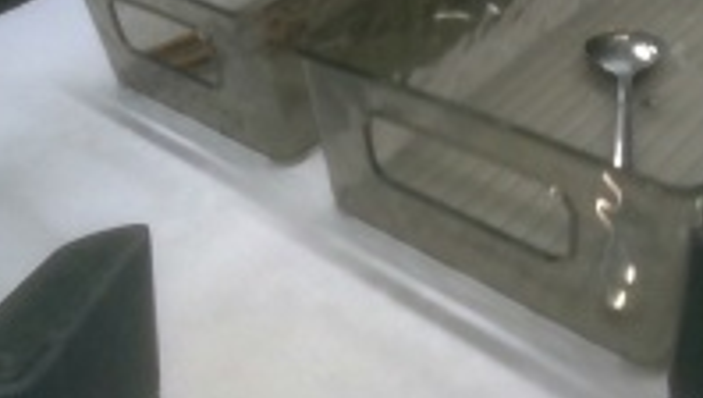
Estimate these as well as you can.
(1) The spot at <598, 1> — depth (centimetres)? Return JSON.
Solution: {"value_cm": 42.4}
(2) Find which of the spot at <126, 179> and the spot at <360, 143> lies farther from the camera. Return JSON.
Solution: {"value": "spot at <126, 179>"}
(3) Q: distance between the spot at <505, 392> and the spot at <314, 183> (centimetres)? Return JSON.
Solution: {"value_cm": 13.5}
(4) What distance is the spot at <314, 183> from the camera at (centimetres)? Return JSON.
Solution: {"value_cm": 34.1}
